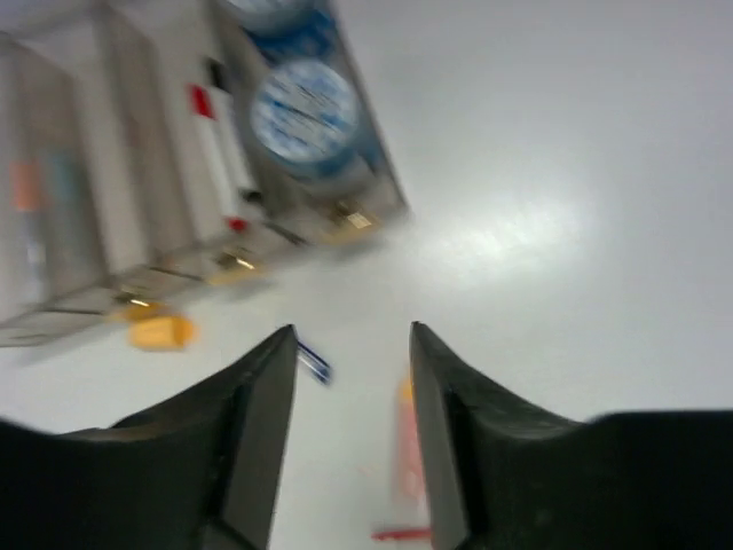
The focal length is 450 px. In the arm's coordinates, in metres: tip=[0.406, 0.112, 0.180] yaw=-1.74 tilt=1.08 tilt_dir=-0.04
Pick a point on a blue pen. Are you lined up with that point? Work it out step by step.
Blue pen: pixel (312, 360)
Spot straight below the gripper: (418, 351)
Gap right in the picture ~ -0.072 m
Gap up in the picture ~ -0.004 m
Picture right, in the arm's axes = (cos(yaw), sin(yaw)) = (cos(-1.74), sin(-1.74)) = (-0.168, -0.986)
Picture up, in the arm's axes = (-sin(yaw), cos(yaw)) = (0.986, -0.168)
Move = gap right * picture right + gap up * picture up = -0.072 * (-0.168, -0.986) + (-0.004) * (0.986, -0.168) = (0.008, 0.072) m
Goal = tip + move = (0.406, 0.112) + (0.008, 0.072) = (0.414, 0.184) m
Distance to move = sqrt(0.008**2 + 0.072**2) = 0.072 m
Lined up (within 0.02 m)? 0.072 >= 0.02, so no
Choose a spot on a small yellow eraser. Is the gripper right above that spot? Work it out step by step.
Small yellow eraser: pixel (168, 332)
Spot straight below the gripper: (418, 351)
Gap right in the picture ~ -0.173 m
Gap up in the picture ~ 0.016 m
Picture right, in the arm's axes = (cos(yaw), sin(yaw)) = (cos(-1.74), sin(-1.74)) = (-0.168, -0.986)
Picture up, in the arm's axes = (-sin(yaw), cos(yaw)) = (0.986, -0.168)
Move = gap right * picture right + gap up * picture up = -0.173 * (-0.168, -0.986) + 0.016 * (0.986, -0.168) = (0.045, 0.168) m
Goal = tip + move = (0.406, 0.112) + (0.045, 0.168) = (0.451, 0.280) m
Distance to move = sqrt(0.045**2 + 0.168**2) = 0.174 m
Lined up (within 0.02 m)? 0.174 >= 0.02, so no
